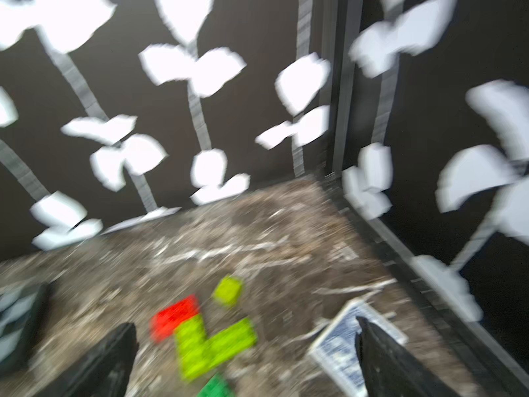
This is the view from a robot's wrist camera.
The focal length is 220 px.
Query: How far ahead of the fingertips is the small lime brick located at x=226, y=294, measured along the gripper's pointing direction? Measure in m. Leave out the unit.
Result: 0.187
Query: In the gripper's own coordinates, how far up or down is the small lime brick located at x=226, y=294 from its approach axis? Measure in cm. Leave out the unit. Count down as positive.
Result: +18.2
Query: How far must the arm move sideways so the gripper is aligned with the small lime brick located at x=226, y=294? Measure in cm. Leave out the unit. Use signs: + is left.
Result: +3.0
